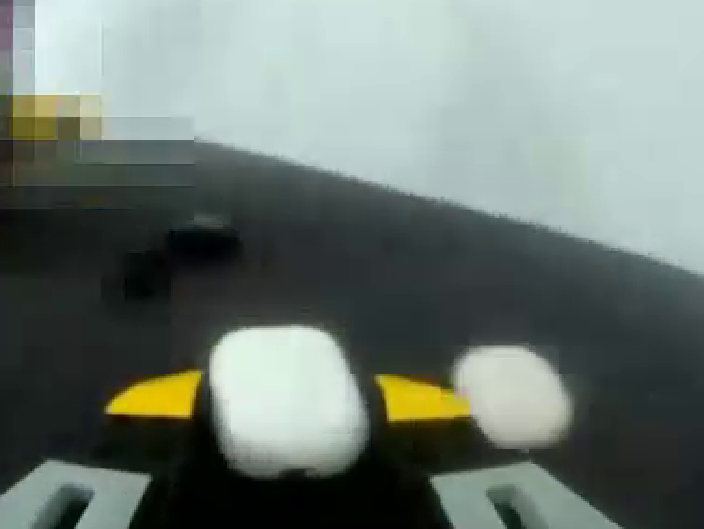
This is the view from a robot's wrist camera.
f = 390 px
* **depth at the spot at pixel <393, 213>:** 48.5 centimetres
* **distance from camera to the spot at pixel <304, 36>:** 62.2 centimetres
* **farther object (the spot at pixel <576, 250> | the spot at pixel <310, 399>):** The spot at pixel <576, 250>
